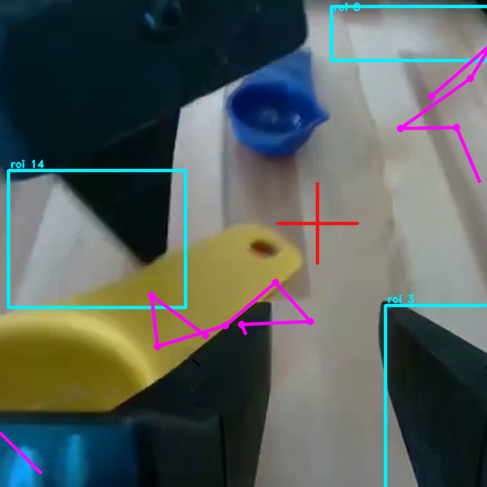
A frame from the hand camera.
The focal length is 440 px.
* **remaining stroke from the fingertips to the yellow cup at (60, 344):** 0.01 m
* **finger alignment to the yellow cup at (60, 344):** 0.07 m to the left / 0.01 m down
